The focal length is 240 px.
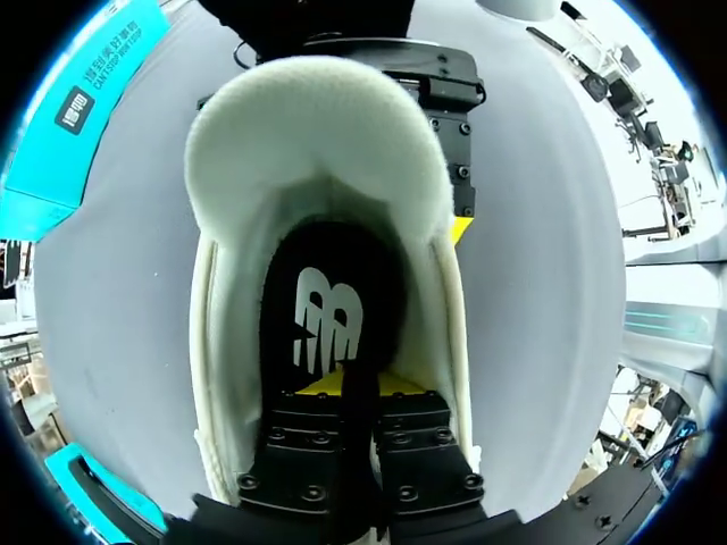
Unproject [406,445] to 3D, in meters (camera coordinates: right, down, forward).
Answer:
(0.014, 0.051, 0.060)

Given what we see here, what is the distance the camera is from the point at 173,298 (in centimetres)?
12.6

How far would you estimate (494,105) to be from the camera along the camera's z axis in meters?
0.15

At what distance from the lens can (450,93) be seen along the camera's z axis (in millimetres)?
69

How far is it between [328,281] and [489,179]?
131 mm

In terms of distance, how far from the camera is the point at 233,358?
7.2 cm

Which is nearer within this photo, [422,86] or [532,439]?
[422,86]

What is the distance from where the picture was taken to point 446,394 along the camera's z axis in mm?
76

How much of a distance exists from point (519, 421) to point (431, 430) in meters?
0.16

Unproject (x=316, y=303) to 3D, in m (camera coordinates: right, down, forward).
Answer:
(-0.022, 0.012, 0.113)

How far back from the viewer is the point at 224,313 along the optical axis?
67 millimetres

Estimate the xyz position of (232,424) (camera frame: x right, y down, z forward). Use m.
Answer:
(-0.047, 0.053, 0.067)

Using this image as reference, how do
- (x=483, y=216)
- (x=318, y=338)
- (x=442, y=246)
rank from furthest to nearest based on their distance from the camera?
(x=483, y=216), (x=318, y=338), (x=442, y=246)

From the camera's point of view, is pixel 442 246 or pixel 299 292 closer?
pixel 442 246

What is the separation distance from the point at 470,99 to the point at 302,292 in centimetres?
11.5

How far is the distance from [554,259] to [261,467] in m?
0.22

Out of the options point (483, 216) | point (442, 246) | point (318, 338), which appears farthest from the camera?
point (483, 216)

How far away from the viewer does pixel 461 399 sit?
0.07 m

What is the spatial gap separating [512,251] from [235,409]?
182mm

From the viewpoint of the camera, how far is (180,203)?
126 mm

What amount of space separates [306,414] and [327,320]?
4.9 cm

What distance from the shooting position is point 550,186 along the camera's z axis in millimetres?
148

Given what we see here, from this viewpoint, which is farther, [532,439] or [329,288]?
[532,439]
